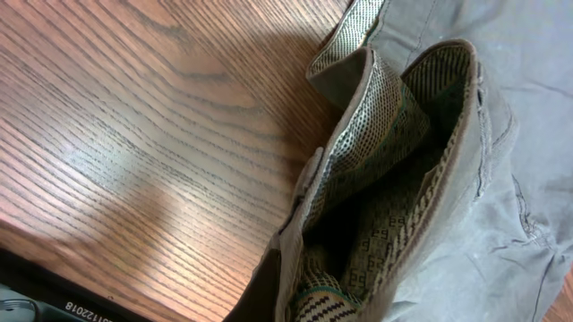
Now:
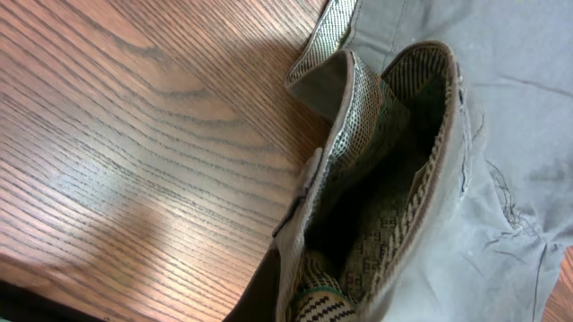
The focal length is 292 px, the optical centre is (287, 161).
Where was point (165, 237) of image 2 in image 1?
[174, 220]
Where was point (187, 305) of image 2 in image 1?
[191, 290]
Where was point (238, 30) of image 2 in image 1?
[264, 15]
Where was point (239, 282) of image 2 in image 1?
[244, 270]
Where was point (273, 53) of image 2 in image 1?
[297, 41]
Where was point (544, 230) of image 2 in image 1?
[557, 241]
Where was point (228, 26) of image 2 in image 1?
[255, 10]
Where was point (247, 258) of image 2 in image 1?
[254, 248]
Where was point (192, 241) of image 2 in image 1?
[201, 227]
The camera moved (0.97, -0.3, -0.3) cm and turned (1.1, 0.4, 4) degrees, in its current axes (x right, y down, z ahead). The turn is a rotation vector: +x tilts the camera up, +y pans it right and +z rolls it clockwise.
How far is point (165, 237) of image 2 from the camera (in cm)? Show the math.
In image 1: (174, 220)
Lens distortion: small
Corrected for the turn = (174, 220) rotated by (-1.1, -0.4, -4) degrees = (176, 234)
Parallax in x = 176 - 165 = 11 px
Pixels from centre = 176 - 287 = -111 px
Depth = (focal length * move right - pixels from centre * move ahead) / parallax = (292 * 0.97 - (-111) * (-0.3)) / 11 = (283.24 - 33.3) / 11 = 249.94 / 11 = 22.7 cm
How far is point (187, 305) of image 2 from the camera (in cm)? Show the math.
In image 1: (191, 290)
Lens distortion: small
Corrected for the turn = (191, 290) rotated by (-1.1, -0.4, -4) degrees = (197, 304)
Parallax in x = 197 - 187 = 10 px
Pixels from centre = 197 - 287 = -90 px
Depth = (focal length * move right - pixels from centre * move ahead) / parallax = (292 * 0.97 - (-90) * (-0.3)) / 10 = (283.24 - 27) / 10 = 256.24 / 10 = 25.6 cm
